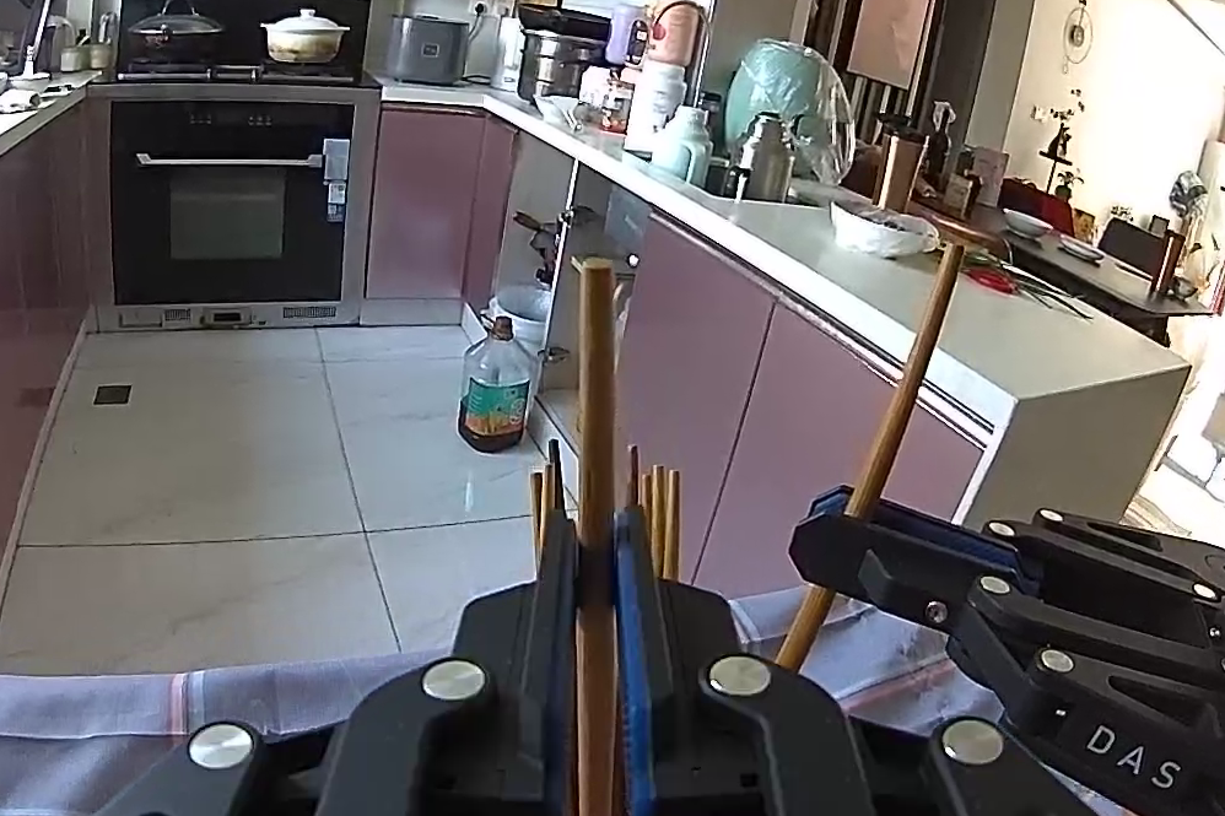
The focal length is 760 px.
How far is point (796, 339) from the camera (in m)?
1.033
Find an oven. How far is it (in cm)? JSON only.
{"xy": [238, 189], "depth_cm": 206.4}
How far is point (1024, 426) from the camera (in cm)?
72.8
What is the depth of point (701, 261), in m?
1.244
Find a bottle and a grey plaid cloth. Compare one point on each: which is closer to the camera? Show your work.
Bottle: at (497, 378), depth ≈ 184.9 cm
Grey plaid cloth: at (14, 755), depth ≈ 25.1 cm
Depths: 25.1 < 184.9
Closer: grey plaid cloth
